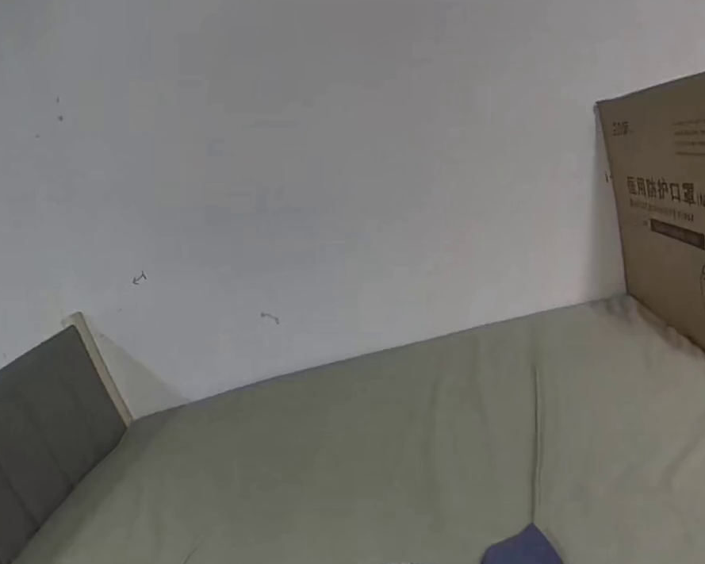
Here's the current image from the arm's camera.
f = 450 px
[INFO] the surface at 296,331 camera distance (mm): 1181
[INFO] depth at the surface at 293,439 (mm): 820
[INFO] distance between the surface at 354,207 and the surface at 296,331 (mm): 354
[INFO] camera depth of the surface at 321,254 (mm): 1123
